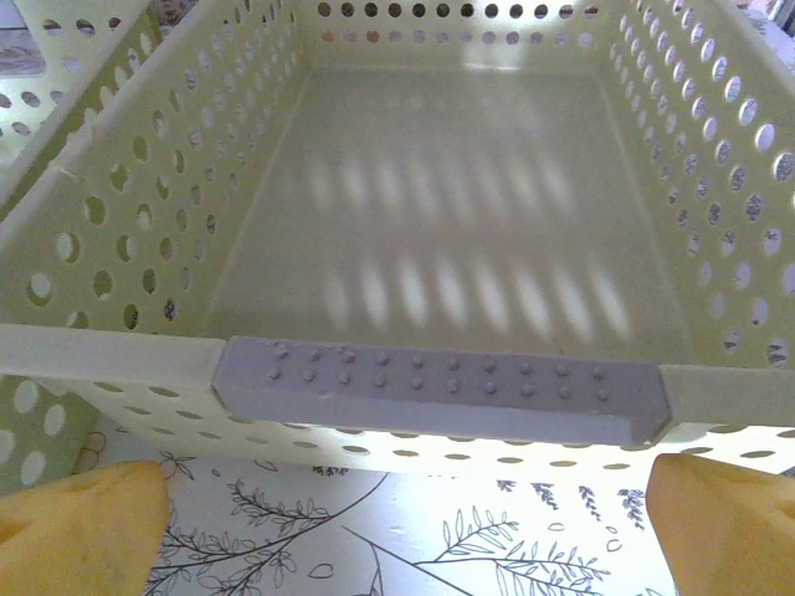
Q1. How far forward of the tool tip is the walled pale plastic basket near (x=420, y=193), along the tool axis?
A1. 0.168 m

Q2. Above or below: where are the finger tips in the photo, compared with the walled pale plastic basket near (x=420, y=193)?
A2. below

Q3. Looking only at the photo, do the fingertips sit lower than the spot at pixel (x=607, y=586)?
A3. no

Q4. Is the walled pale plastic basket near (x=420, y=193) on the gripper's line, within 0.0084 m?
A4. no

